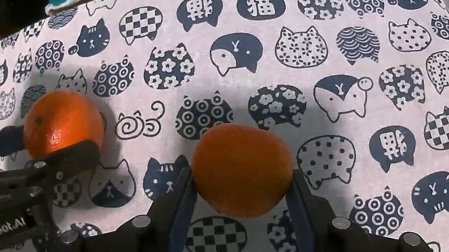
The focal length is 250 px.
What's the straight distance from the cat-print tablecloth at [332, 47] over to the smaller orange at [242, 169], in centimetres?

Approximately 13.6 centimetres.

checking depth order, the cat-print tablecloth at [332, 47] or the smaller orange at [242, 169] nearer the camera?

The smaller orange.

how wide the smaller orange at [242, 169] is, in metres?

Approximately 0.043 metres.

